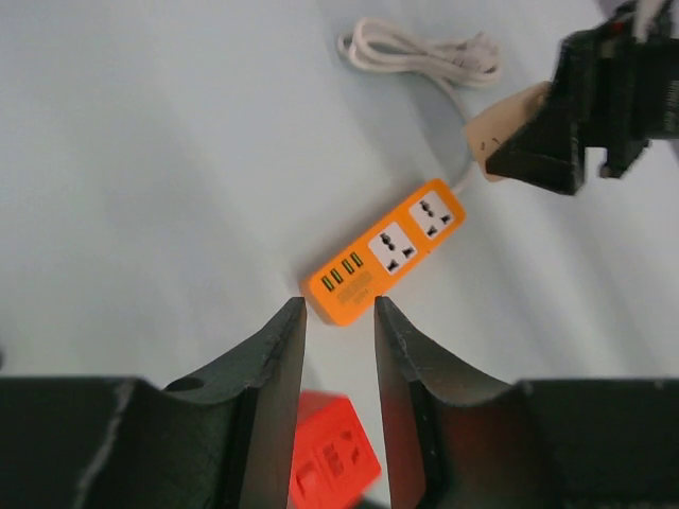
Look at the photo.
Point column 166, row 103 is at a depth of 0.346 meters.
The distance from point column 321, row 39 to point column 166, row 103 is 0.162 meters.
Comparing point column 1, row 326 and point column 321, row 39, the smaller distance from the camera belongs to point column 1, row 326.
Of point column 505, row 277 and point column 92, row 199, the shallower in depth is point column 92, row 199.
Along the camera's viewing axis, point column 261, row 267 is 0.352 meters out.
The vector from point column 505, row 277 to point column 1, row 326 has a length of 0.433 meters.
